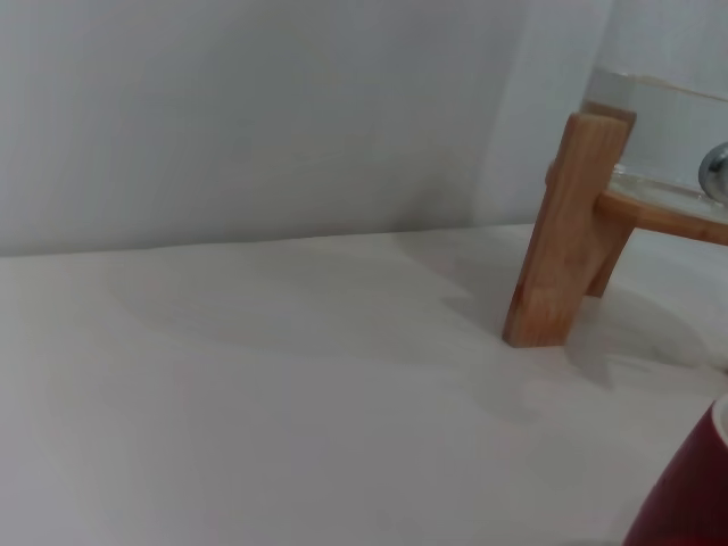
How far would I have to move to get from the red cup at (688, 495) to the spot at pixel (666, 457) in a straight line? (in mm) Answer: 155 mm.
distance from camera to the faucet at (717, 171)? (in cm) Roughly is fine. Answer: 36 cm.
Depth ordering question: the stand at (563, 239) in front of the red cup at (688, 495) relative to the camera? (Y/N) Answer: N.
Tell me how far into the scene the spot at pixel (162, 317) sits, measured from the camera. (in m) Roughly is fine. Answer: 0.38 m.
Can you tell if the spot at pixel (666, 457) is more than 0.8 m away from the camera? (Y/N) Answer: N.
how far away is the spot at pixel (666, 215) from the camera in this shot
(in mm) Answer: 384 mm.
